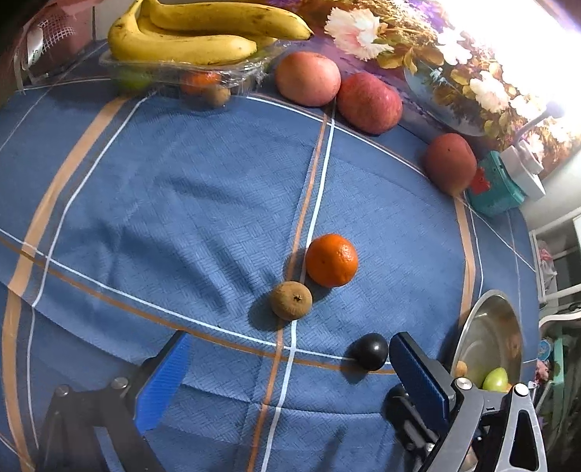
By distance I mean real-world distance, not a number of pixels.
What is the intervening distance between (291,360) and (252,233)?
92 millimetres

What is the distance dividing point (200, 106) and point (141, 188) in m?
0.104

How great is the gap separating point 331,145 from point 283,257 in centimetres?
12.8

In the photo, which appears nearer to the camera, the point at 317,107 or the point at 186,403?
the point at 186,403

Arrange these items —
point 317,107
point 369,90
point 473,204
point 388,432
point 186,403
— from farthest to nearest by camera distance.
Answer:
1. point 473,204
2. point 317,107
3. point 369,90
4. point 388,432
5. point 186,403

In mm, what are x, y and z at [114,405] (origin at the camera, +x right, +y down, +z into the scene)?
(-56, 51, 45)

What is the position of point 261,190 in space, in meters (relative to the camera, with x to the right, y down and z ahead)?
(-0.023, -0.035, 0.182)

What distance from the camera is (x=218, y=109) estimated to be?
7.99 inches

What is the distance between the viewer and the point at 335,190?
203 mm

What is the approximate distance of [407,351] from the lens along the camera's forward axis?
0.085 metres

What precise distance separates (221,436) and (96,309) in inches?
4.71

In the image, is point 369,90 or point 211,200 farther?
point 369,90

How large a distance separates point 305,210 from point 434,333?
16.8cm

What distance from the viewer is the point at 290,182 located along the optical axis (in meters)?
0.192

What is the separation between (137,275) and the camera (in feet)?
0.437

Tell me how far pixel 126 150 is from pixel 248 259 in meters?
0.146

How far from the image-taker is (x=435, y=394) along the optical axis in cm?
5.9

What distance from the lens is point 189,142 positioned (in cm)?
18.0

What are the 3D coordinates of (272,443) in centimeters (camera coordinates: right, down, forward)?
(-1.3, 13.9, 11.5)

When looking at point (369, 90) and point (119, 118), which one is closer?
point (119, 118)

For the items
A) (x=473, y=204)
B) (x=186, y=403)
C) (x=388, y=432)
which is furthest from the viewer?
(x=473, y=204)

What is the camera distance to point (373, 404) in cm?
14.5

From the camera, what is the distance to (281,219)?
17.8 centimetres
